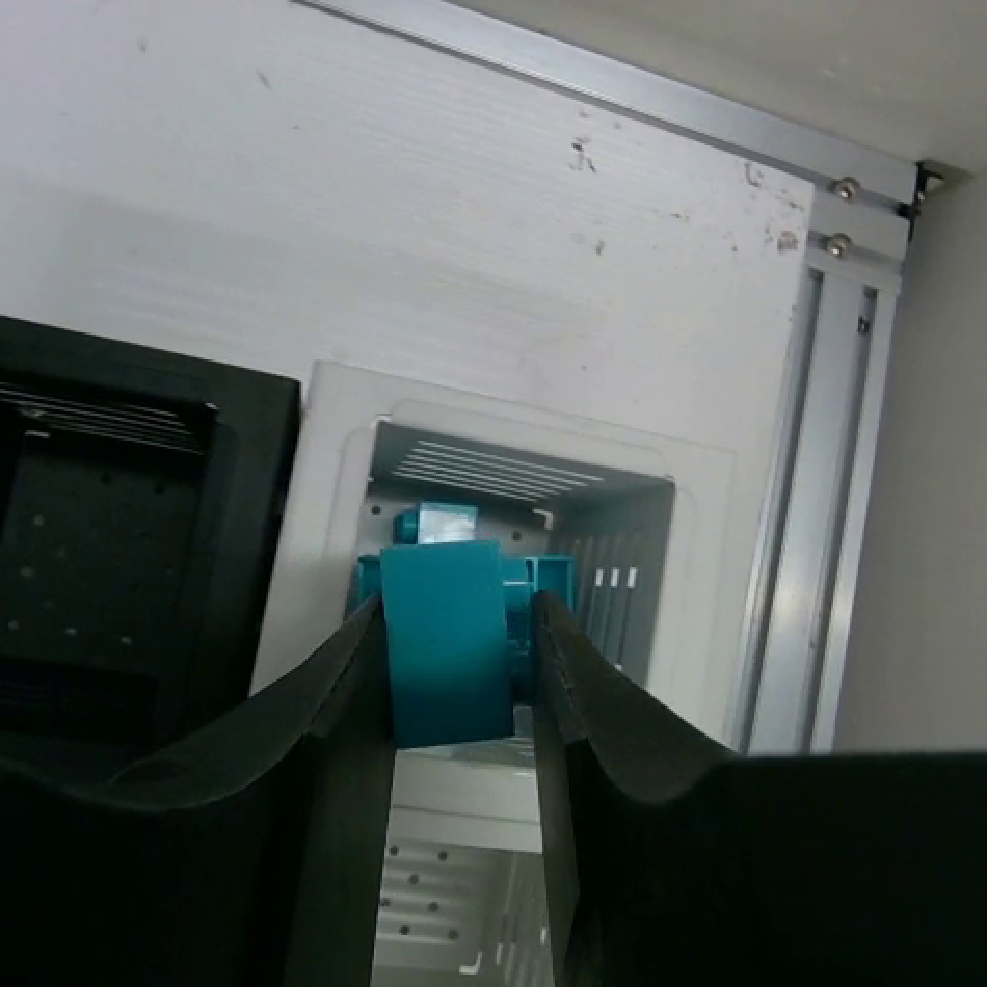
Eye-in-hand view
(1) How far forward along the gripper's pointing direction does the aluminium rail @ (805, 476) sit relative to the gripper's fingertips?
Solution: 17.3 cm
(2) Which of the white container @ (516, 416) and the teal brick @ (447, 649) is closer to the fingertips?
Solution: The teal brick
(3) Compute the distance between the fingertips and the black container @ (36, 372).
Solution: 10.7 cm
(4) Tell me whether the aluminium rail @ (805, 476) is left or right of the end effector.
Solution: Right
